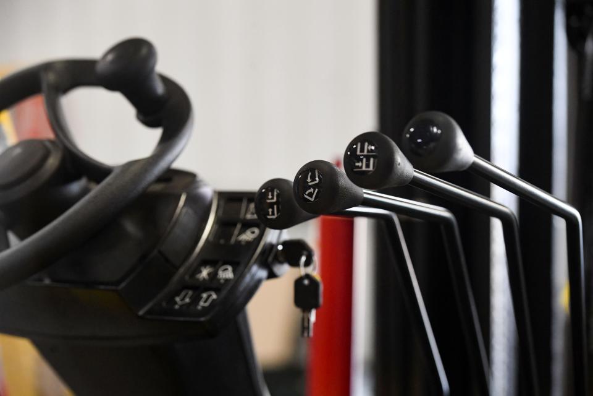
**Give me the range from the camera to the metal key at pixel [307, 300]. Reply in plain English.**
The metal key at pixel [307, 300] sits about 33.2 inches away.

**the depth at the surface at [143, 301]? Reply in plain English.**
The surface at [143, 301] sits about 32.7 inches away.

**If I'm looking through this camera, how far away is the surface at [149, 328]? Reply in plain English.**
Approximately 32.5 inches.

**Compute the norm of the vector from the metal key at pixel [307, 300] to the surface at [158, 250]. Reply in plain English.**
Close to 5.6 inches.

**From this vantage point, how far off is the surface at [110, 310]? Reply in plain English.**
The camera is 32.7 inches from the surface at [110, 310].

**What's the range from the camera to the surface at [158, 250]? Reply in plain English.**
Depth: 33.7 inches.

